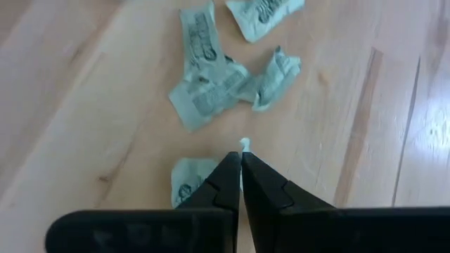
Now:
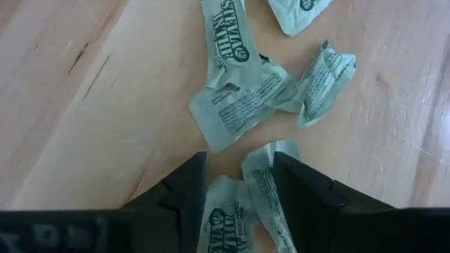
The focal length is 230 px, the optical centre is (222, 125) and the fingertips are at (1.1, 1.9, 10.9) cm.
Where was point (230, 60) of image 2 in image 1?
[202, 59]
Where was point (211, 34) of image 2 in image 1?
[188, 39]
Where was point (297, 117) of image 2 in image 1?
[253, 103]
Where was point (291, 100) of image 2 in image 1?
[250, 92]
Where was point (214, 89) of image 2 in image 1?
[189, 82]
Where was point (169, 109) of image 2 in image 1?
[151, 99]
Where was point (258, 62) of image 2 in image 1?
[224, 61]
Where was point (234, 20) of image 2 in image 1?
[205, 29]
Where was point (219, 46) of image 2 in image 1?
[193, 49]
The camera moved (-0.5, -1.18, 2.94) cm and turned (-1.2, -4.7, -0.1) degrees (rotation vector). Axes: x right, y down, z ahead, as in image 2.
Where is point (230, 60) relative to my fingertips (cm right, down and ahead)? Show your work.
Match in image 1: (202, 59)
Lens distortion: small
Corrected for the turn = (202, 59) rotated by (1.2, 4.7, 0.1) degrees = (221, 54)
Disparity in x = 221 − 230 = -9 px, too small to triangulate
Depth ≈ 10.8 cm
Right of the camera = (x − centre x) × depth / focal length = (230 − 222) × 10.8 / 230 = 0.4 cm
Down from the camera = (y − centre y) × depth / focal length = (60 − 125) × 10.8 / 230 = -3.1 cm
From the fingertips = (right, down, depth) − fingertips = (0.4, -3.1, 10.8) − (1.1, 1.9, 10.9) = (-0.7, -5.0, -0.1) cm
Between the fingers? no
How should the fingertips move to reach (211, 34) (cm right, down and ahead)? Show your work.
Match in image 1: (188, 39)
Lens distortion: small
Corrected for the turn = (188, 39) rotated by (1.2, 4.7, 0.1) degrees = (207, 34)
Disparity in x = 207 − 211 = -4 px, too small to triangulate
Depth ≈ 11.3 cm
Right of the camera = (x − centre x) × depth / focal length = (211 − 222) × 11.3 / 230 = -0.5 cm
Down from the camera = (y − centre y) × depth / focal length = (34 − 125) × 11.3 / 230 = -4.5 cm
From the fingertips = (right, down, depth) − fingertips = (-0.5, -4.5, 11.3) − (1.1, 1.9, 10.9) = (-1.6, -6.4, 0.4) cm
Between the fingers? no
